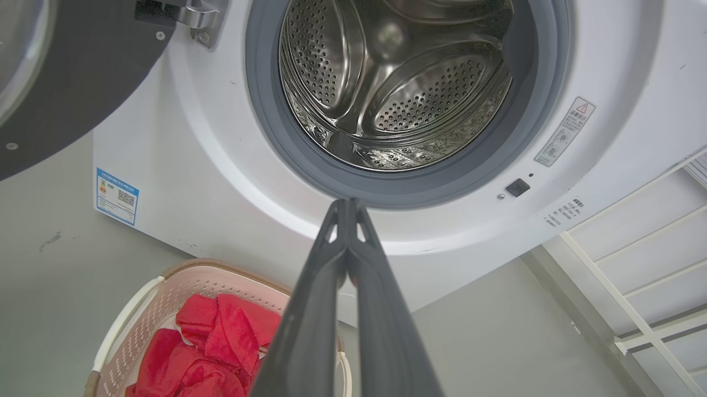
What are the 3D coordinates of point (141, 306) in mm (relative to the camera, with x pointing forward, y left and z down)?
(334, 263, 146)

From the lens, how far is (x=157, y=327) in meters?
0.42

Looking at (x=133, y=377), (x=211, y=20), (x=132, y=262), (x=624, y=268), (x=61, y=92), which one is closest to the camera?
(x=61, y=92)

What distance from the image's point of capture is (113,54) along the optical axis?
221 mm

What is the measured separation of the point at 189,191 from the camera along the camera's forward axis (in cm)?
40.9

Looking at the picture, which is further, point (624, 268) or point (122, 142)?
point (624, 268)

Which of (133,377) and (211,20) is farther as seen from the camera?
(133,377)

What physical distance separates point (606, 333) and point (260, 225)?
83.79 inches

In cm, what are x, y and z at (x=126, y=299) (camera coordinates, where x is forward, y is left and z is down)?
(43.3, 36.6, 17.8)

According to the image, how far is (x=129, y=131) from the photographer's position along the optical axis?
35.6 centimetres

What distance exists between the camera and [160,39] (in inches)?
9.50

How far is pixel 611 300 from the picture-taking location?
1604mm

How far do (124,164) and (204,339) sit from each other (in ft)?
0.94

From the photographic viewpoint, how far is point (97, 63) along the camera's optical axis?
0.711 feet

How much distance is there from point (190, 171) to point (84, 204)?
0.29 m

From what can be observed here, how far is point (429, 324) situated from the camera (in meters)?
0.79

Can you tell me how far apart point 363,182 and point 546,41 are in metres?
0.27

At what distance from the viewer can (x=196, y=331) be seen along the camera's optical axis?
403mm

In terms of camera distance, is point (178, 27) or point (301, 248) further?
point (301, 248)

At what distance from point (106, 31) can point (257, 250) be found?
35.6 centimetres

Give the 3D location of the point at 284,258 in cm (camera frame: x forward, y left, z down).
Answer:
(47.9, 11.7, 11.9)

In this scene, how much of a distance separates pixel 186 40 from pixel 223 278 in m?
0.33

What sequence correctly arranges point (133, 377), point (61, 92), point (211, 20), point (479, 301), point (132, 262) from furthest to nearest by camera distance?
point (479, 301), point (132, 262), point (133, 377), point (211, 20), point (61, 92)
